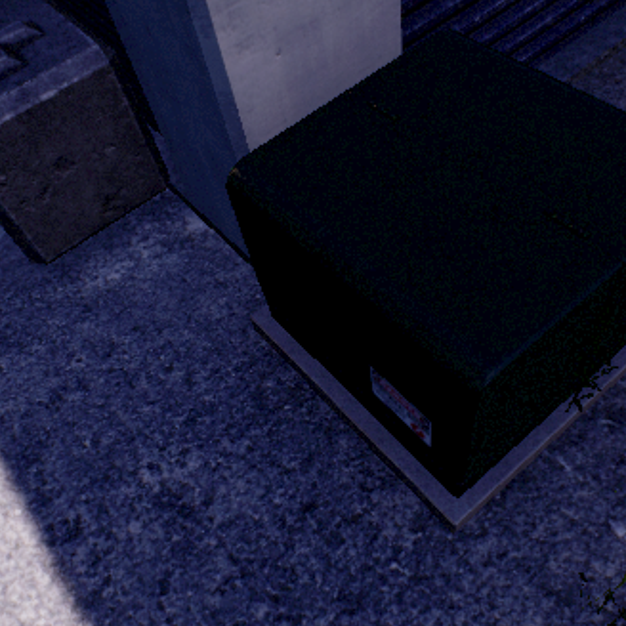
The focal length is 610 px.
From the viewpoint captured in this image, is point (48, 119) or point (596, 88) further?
point (596, 88)

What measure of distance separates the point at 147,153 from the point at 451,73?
1876 millimetres

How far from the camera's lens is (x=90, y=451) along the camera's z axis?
122 inches

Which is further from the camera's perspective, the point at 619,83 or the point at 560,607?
the point at 619,83

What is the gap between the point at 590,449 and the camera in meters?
2.73

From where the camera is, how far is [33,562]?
2.80 m

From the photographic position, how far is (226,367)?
3.27 meters

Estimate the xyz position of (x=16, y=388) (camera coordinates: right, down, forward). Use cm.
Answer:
(-166, 43, 339)

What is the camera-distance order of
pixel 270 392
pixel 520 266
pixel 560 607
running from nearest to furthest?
pixel 520 266, pixel 560 607, pixel 270 392

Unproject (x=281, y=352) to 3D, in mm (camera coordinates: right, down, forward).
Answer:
(-165, 214, 3185)

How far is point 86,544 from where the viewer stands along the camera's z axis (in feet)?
9.21

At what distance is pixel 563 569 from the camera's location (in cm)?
246

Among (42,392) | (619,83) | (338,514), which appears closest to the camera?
(338,514)

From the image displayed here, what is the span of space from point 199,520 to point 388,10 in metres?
2.44

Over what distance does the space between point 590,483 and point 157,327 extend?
2.37m

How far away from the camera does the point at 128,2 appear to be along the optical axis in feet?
8.70

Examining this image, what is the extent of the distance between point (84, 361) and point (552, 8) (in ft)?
11.7

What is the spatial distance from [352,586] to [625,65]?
3818mm

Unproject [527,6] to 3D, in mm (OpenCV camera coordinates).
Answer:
(1277, -1810, 3736)

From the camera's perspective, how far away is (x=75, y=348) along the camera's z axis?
3495 millimetres

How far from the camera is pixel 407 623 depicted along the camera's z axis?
7.95 feet

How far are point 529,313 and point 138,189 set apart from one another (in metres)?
2.67

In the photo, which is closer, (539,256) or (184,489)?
(539,256)
